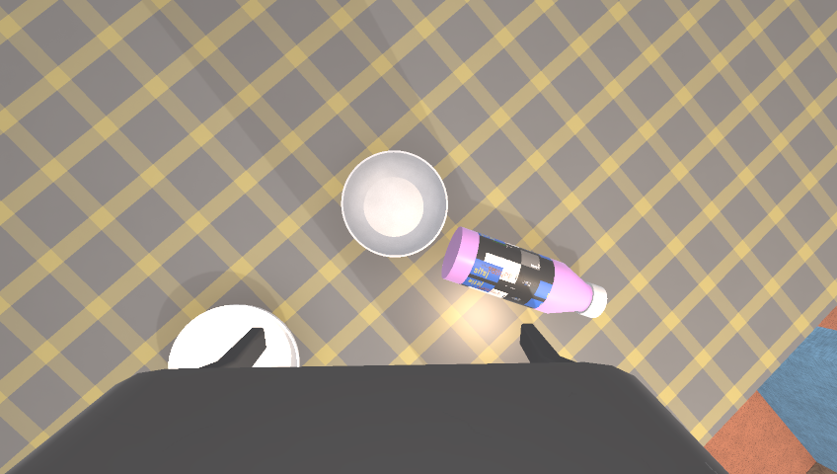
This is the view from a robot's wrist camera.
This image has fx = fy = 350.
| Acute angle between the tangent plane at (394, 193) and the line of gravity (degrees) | 90 deg |
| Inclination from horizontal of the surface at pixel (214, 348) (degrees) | 0 deg |
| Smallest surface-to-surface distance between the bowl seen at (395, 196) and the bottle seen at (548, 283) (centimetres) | 1.6 centimeters |
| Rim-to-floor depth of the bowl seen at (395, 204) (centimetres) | 3.2 centimeters |
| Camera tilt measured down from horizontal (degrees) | 84 deg |
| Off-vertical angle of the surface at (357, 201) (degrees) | 45 deg |
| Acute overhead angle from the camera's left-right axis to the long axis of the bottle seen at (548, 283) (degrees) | 19 deg |
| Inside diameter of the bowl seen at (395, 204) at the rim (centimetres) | 8.4 centimeters |
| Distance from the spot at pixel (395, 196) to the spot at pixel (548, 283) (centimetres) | 15.1 centimeters |
